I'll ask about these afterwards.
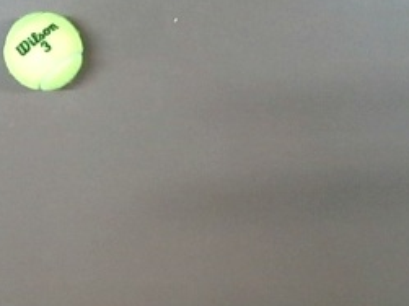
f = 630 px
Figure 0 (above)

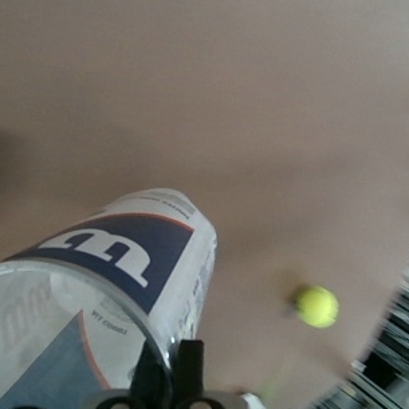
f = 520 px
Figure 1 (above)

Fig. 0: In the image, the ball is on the left.
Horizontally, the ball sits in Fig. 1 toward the right.
